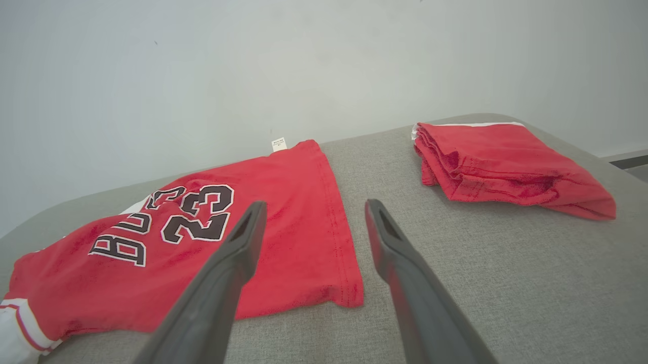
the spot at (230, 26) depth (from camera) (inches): 20.2
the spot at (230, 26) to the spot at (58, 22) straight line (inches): 15.2
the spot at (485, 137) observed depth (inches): 11.9
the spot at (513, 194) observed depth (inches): 8.5
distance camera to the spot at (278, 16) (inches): 20.0
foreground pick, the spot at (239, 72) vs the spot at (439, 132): spot at (439, 132)
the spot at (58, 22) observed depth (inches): 19.4
